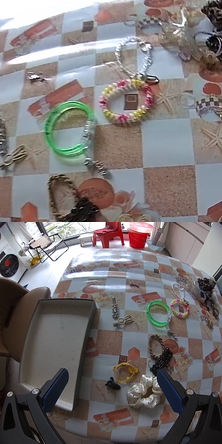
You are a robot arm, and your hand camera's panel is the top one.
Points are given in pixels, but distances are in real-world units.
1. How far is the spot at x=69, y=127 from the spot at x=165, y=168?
15 cm
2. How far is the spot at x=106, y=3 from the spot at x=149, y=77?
19 cm
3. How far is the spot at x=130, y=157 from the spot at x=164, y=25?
22 cm
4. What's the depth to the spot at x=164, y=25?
35 cm
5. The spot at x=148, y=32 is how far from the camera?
37 cm
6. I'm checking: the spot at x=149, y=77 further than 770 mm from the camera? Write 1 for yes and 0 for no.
0
